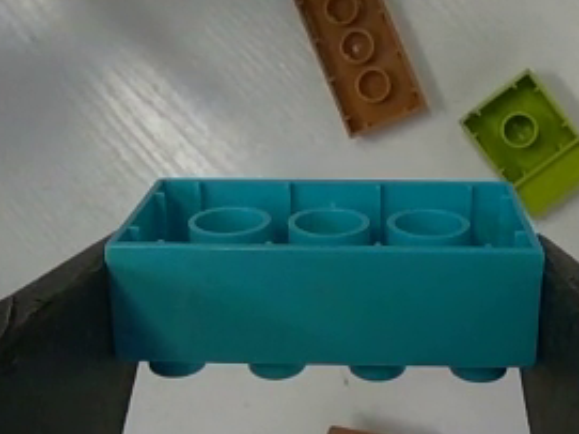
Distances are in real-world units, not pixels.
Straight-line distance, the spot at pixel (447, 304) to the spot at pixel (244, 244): 3.1 cm.
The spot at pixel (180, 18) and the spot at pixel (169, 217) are 20.7 cm apart.
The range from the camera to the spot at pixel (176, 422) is 35.9 cm.
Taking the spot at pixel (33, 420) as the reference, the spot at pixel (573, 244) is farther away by 21.3 cm.
